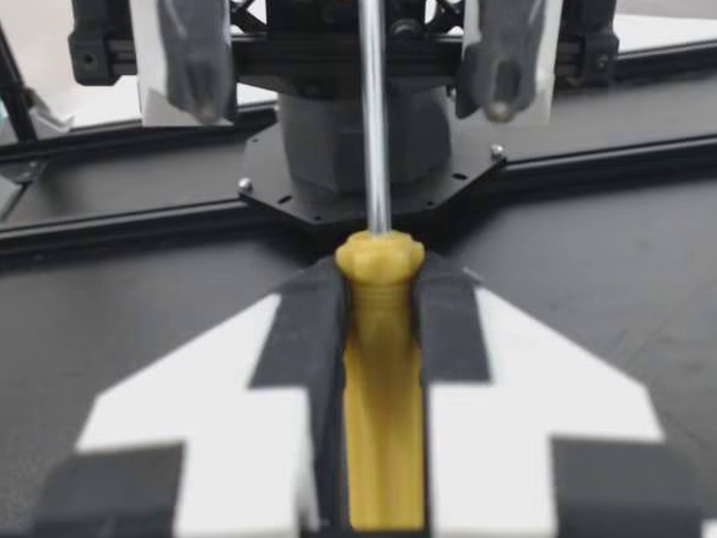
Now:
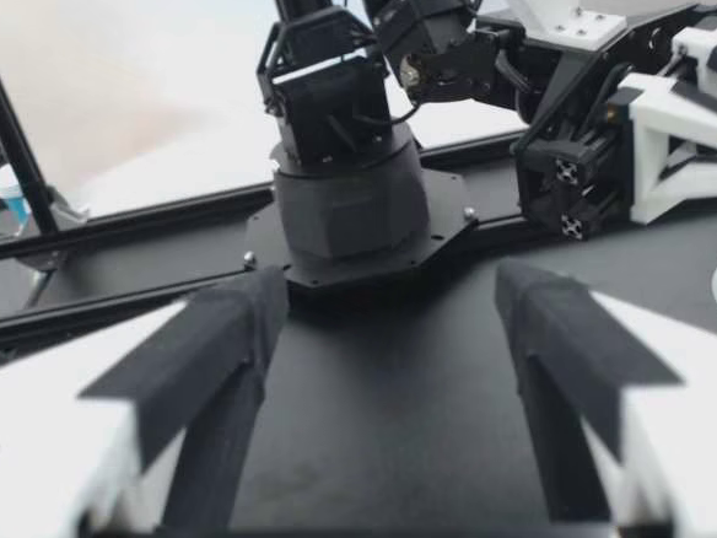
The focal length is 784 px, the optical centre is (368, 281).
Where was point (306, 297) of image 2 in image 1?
[307, 235]
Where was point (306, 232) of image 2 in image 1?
[311, 161]
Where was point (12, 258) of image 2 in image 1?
out of view
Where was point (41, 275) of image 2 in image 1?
[15, 187]
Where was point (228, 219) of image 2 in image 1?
[225, 138]
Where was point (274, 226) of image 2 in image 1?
[275, 151]
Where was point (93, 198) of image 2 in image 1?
[78, 105]
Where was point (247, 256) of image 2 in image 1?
[242, 182]
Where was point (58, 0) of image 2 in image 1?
out of view
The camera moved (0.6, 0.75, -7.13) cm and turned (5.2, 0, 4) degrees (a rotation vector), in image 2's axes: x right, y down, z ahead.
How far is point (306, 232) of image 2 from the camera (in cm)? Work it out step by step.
Match in image 1: (311, 161)
Lens distortion: small
Without the rotation = (311, 161) rotated by (-5.2, 0, -4) degrees = (306, 237)
Parallax in y = 237 - 232 = 5 px, too small to triangulate
Depth by eye: about 64.3 cm
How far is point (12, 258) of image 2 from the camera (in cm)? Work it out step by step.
Match in image 1: out of view, so can't triangulate
Depth by eye: about 82.1 cm
